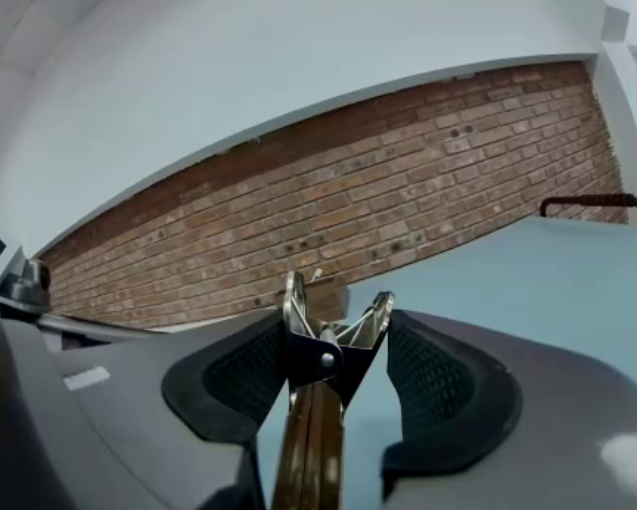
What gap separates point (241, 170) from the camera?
82.4 centimetres

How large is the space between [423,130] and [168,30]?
124.8cm

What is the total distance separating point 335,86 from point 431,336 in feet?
2.501

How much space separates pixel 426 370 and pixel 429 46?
3.039 ft

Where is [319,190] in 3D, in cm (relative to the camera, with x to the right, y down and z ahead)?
(0.1, -23.7, 80.2)

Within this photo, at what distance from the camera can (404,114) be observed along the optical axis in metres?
0.688

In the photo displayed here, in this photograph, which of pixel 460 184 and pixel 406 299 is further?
pixel 460 184

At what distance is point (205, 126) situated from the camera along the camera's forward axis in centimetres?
67.0

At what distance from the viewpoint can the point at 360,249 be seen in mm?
830

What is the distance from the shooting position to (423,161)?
2.370ft

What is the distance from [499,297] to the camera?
1.366 feet

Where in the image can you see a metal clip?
(305, 463)

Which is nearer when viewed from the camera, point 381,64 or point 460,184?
point 381,64

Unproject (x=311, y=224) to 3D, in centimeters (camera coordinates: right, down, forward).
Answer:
(-2.6, -11.3, 83.4)

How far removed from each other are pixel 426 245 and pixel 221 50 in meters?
1.105

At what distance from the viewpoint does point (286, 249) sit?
87.0 centimetres

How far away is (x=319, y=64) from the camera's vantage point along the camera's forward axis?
567mm
